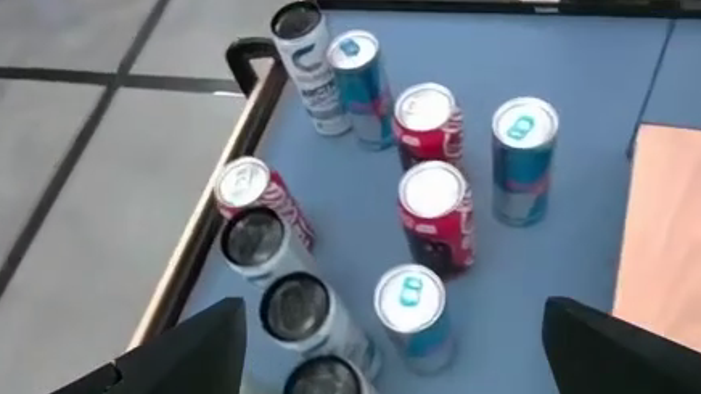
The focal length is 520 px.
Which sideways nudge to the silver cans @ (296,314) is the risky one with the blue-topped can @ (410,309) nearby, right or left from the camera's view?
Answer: right
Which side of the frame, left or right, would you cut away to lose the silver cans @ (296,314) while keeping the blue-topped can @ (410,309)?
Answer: left
